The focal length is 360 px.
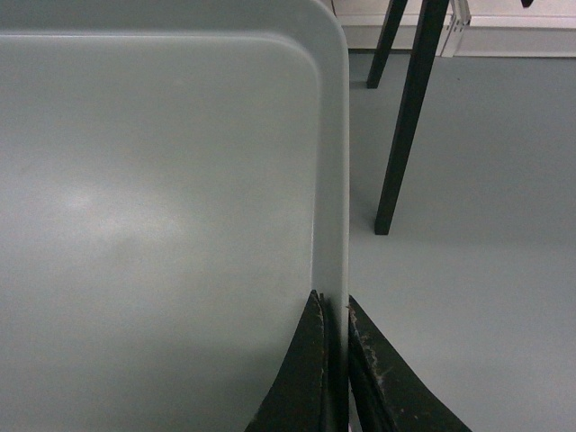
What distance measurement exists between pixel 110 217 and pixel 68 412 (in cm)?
5.5

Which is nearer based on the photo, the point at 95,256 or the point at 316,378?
the point at 316,378

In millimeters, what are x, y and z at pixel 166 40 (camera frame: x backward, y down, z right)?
(-137, -70, -49)

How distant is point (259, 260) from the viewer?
10.7 cm

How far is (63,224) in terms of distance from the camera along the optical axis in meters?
0.112

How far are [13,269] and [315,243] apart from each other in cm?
9.2

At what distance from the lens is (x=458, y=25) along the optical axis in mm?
1176

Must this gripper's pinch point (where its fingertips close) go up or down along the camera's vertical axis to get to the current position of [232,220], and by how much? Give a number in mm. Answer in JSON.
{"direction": "up", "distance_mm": 24}

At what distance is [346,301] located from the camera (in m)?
0.088

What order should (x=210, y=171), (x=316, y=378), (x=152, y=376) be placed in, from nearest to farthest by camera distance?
1. (x=316, y=378)
2. (x=152, y=376)
3. (x=210, y=171)

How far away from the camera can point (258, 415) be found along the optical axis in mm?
60

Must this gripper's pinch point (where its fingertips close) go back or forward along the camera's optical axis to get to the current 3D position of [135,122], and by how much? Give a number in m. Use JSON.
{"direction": "forward", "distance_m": 0.024}

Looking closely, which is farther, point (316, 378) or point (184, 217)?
point (184, 217)

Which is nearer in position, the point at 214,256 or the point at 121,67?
the point at 214,256

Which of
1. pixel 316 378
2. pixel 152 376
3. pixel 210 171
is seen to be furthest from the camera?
pixel 210 171

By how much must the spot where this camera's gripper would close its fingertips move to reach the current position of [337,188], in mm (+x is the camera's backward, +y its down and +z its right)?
(-1, -33, 3)

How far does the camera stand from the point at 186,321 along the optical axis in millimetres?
102

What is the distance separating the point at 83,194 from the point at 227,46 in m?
0.074

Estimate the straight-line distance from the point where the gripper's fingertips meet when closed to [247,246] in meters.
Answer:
0.029

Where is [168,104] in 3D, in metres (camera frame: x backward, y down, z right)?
(-0.127, -0.042, -0.044)

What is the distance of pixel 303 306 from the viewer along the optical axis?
10.2cm

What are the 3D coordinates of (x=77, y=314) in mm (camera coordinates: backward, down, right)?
(-103, 27, -62)

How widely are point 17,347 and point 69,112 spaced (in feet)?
0.259

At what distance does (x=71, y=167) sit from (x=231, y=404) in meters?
0.091

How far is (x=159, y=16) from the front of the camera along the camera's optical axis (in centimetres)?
13.5

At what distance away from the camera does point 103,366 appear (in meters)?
0.099

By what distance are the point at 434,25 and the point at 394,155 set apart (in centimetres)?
27.6
